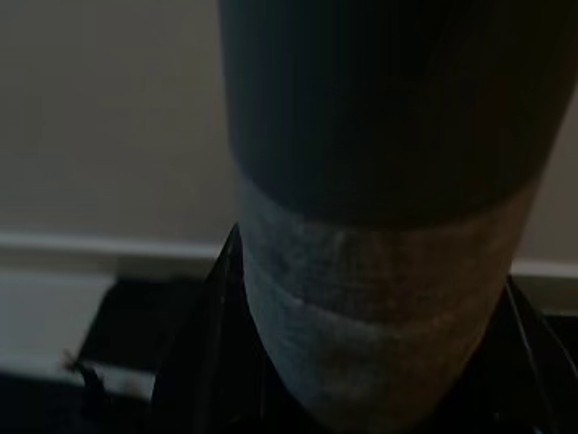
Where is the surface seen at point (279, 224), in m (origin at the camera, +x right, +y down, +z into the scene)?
(-0.001, 0.001, 0.057)

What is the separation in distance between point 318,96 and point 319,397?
3.0cm

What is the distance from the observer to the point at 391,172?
0.055m

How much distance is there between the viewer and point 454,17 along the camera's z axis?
0.152ft

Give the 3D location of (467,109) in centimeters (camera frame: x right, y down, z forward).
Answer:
(1.4, -0.9, 5.1)

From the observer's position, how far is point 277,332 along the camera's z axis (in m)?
0.063

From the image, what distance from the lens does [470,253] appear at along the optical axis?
5.8 cm

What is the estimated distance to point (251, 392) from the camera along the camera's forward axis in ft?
0.212

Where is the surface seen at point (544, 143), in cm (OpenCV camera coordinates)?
(2.3, -0.7, 5.7)

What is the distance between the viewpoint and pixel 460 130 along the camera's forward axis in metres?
0.052

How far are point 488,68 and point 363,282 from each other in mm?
21

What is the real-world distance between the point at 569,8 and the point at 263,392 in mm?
44

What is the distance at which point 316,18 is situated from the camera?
0.160ft

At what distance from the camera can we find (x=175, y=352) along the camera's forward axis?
0.236 ft

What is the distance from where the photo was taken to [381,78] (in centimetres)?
5.0
